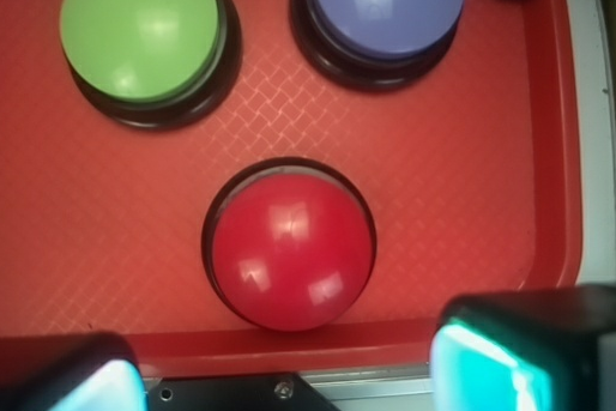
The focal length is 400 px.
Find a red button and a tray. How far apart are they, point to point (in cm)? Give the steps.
Red button: pixel (291, 255), depth ≈ 16.8 cm
Tray: pixel (67, 213), depth ≈ 20.2 cm
Offset in the image plane ≈ 11.8 cm
Depth offset = 20.2 − 16.8 = 3.4 cm
Straight-line distance = √(offset in the image plane² + depth offset²) = √(11.8² + 3.4²) = 12.3 cm
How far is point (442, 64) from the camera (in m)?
0.210
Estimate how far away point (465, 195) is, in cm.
21.3
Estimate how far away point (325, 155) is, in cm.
20.8
